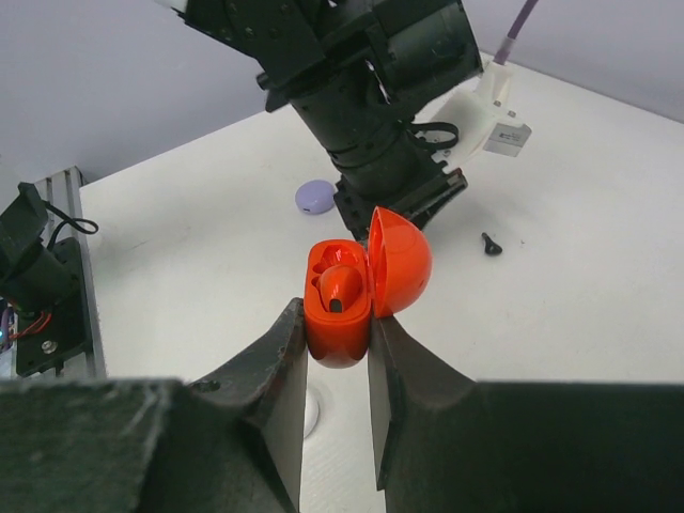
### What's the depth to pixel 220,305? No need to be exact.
0.42 meters.

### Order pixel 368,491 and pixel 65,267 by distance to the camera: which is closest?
Pixel 368,491.

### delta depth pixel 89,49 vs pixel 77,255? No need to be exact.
0.10 meters.

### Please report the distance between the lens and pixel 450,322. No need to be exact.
0.37 meters.

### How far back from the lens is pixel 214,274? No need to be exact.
0.46 meters.

